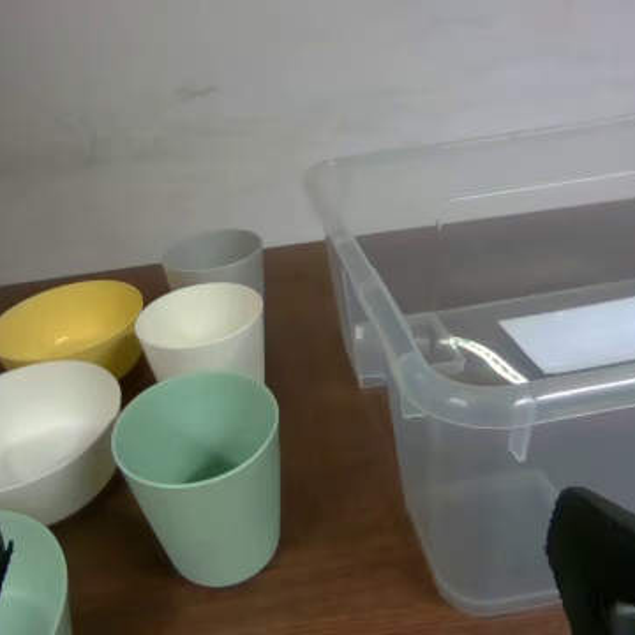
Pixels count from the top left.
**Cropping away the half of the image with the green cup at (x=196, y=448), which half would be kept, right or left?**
Right.

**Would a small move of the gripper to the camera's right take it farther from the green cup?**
Yes.

